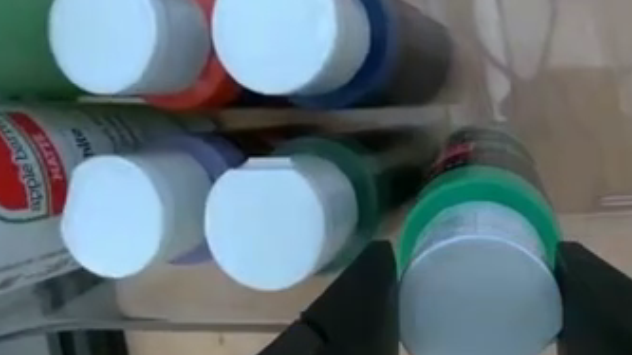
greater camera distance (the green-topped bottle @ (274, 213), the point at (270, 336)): point at (270, 336)
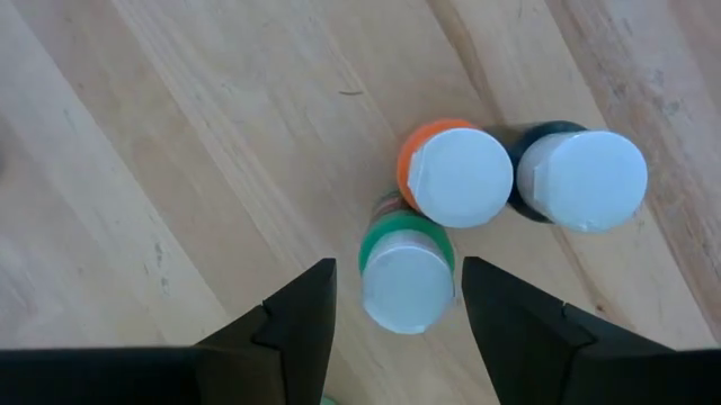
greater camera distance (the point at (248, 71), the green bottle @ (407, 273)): point at (248, 71)
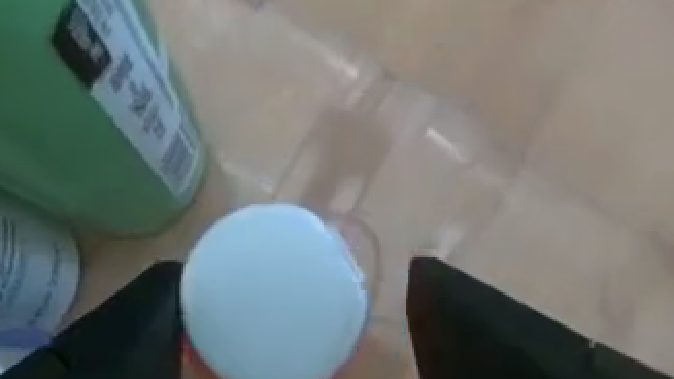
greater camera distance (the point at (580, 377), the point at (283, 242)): point at (283, 242)
